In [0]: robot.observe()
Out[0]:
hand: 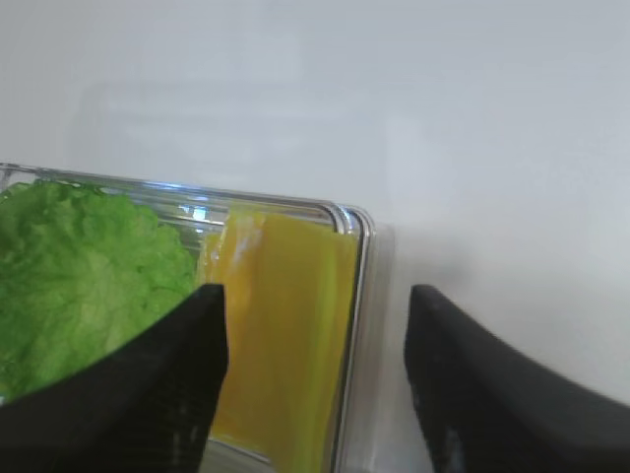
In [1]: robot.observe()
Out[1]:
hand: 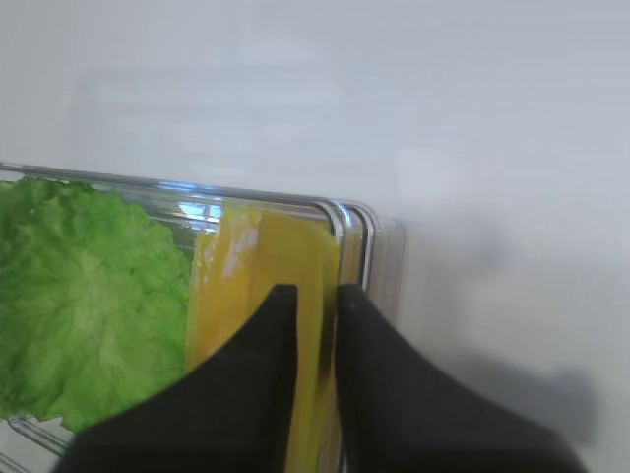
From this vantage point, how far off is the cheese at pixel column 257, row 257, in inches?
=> It's roughly 7.0 inches from the lens.
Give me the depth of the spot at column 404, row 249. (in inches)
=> The spot at column 404, row 249 sits about 7.9 inches away.
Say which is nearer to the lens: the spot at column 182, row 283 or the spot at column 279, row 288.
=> The spot at column 279, row 288 is nearer.
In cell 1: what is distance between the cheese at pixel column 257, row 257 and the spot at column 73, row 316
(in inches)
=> Looks like 4.8 inches.
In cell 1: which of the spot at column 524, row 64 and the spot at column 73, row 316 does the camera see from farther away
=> The spot at column 73, row 316 is the more distant one.
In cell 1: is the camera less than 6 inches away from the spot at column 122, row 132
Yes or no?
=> no
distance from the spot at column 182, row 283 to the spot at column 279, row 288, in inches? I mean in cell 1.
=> It's about 4.6 inches.
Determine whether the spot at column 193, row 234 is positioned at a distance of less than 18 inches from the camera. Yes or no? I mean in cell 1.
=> yes
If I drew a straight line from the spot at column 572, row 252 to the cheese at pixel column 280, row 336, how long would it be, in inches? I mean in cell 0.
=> The distance is about 4.7 inches.
